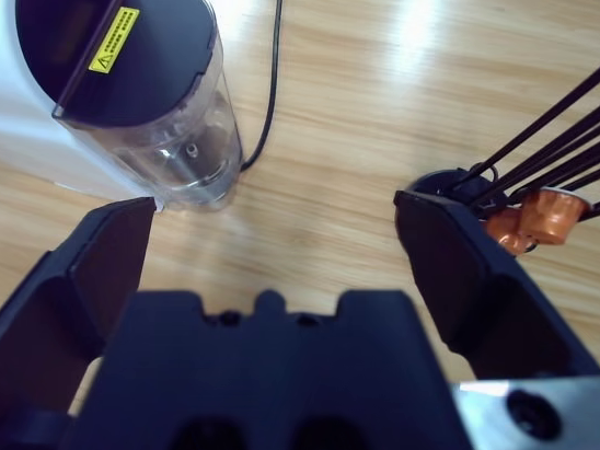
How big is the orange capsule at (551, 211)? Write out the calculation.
Physical size ~ 2.9 cm
Edges: (536, 238), (564, 191)
Apparent size = sqrt((564 - 536)**2 + (238 - 191)**2) = 55 px
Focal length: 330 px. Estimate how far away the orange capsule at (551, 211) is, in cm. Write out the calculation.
Depth = focal length * physical size / apparent size = 330 * 2.9 / 55 = 17.4 cm
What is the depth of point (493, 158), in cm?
23.4
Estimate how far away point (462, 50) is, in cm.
37.0
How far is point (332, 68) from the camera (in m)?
0.373
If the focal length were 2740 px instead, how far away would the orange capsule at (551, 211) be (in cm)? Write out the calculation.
Depth = focal length * physical size / apparent size = 2740 * 2.9 / 55 = 144.5 cm
